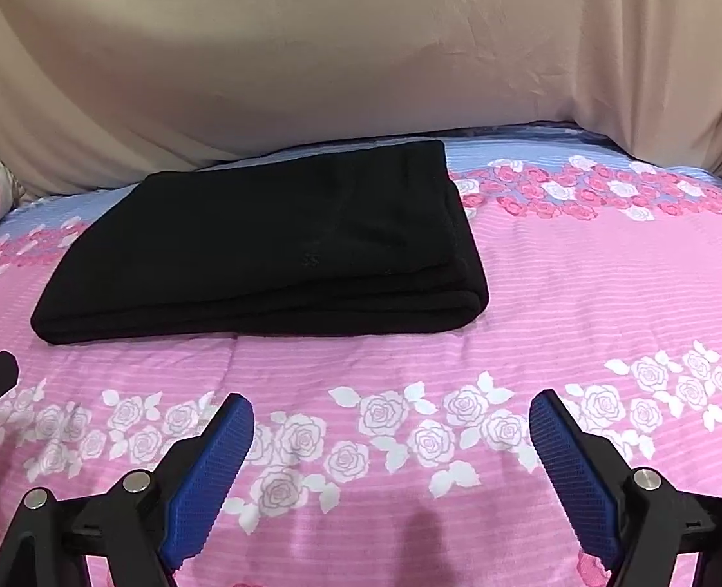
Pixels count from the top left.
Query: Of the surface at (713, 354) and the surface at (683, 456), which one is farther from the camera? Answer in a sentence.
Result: As for the surface at (683, 456) and the surface at (713, 354), the farther away is the surface at (713, 354).
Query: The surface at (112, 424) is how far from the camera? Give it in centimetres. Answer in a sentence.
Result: The range from the camera to the surface at (112, 424) is 21.3 centimetres.
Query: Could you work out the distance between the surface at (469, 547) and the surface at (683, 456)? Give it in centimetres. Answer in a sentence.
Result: The surface at (683, 456) lies at a distance from the surface at (469, 547) of about 13.4 centimetres.
